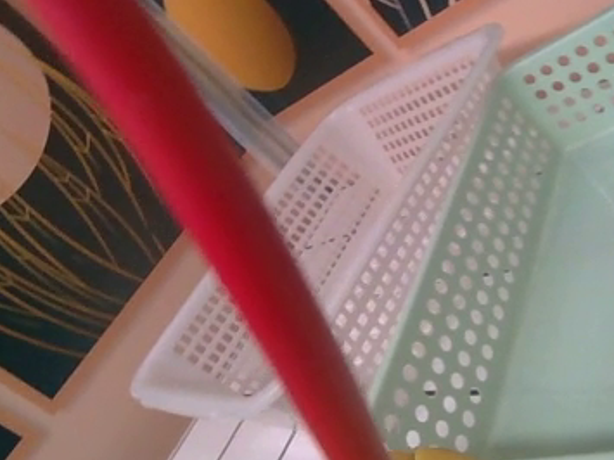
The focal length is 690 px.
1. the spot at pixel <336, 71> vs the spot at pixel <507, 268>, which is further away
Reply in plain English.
Of the spot at pixel <336, 71> and the spot at pixel <507, 268>, the more distant from the viewpoint is the spot at pixel <336, 71>.
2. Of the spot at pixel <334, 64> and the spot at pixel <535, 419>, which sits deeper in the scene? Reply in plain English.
Out of the spot at pixel <334, 64> and the spot at pixel <535, 419>, the one further from the camera is the spot at pixel <334, 64>.
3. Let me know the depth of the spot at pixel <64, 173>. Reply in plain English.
Looking through the camera, the spot at pixel <64, 173> is about 30.9 inches away.
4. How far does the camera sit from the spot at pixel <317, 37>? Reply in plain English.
The spot at pixel <317, 37> appears at a camera distance of 29.1 inches.
